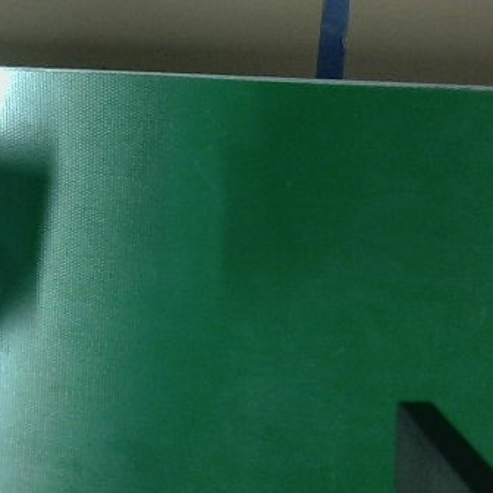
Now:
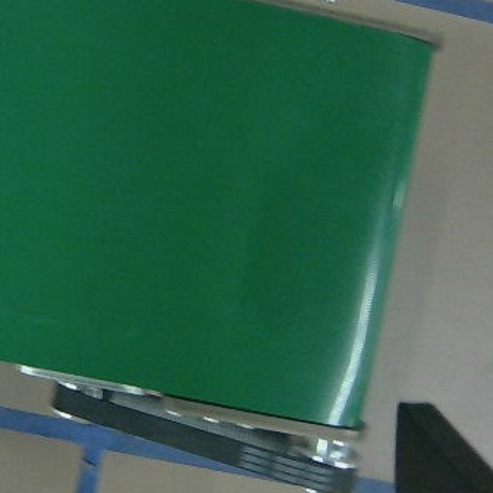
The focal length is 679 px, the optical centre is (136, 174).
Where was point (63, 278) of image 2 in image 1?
out of view
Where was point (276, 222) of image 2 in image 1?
out of view
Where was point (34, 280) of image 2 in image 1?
out of view
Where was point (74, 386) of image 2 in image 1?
out of view
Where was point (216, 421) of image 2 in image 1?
out of view
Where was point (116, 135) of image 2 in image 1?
out of view
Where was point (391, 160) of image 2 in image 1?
out of view
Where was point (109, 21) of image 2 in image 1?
out of view
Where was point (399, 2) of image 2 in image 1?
out of view
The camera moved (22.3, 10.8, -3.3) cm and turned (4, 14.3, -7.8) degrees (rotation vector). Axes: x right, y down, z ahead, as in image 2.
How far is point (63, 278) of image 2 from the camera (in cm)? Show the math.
Match in image 1: out of view, so can't triangulate
Estimated depth ≈ 25.5 cm
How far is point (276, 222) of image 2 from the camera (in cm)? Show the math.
Match in image 1: out of view, so can't triangulate
Estimated depth ≈ 25.5 cm
